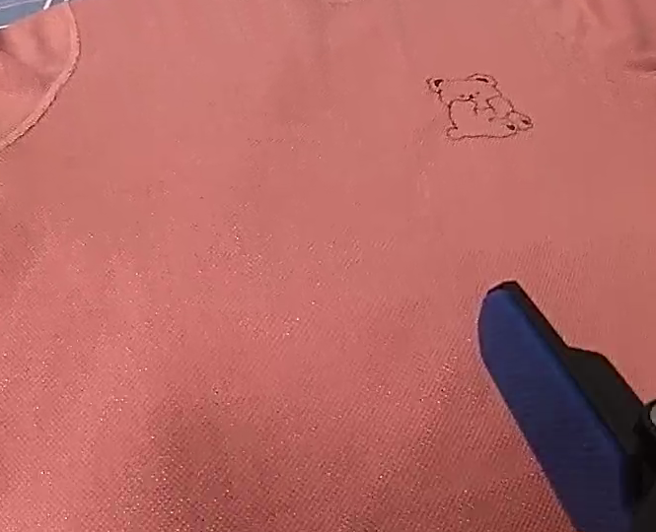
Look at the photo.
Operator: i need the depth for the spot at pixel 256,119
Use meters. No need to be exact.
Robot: It's 0.29 m away.
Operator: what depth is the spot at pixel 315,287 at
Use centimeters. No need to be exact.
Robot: It's roughly 23 cm from the lens.
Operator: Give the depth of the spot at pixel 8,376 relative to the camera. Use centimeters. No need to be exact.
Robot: Looks like 19 cm.
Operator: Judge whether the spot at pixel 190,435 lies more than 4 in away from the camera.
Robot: yes
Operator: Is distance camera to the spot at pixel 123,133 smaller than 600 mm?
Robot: yes
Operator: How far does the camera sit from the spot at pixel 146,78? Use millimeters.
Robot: The depth is 302 mm.
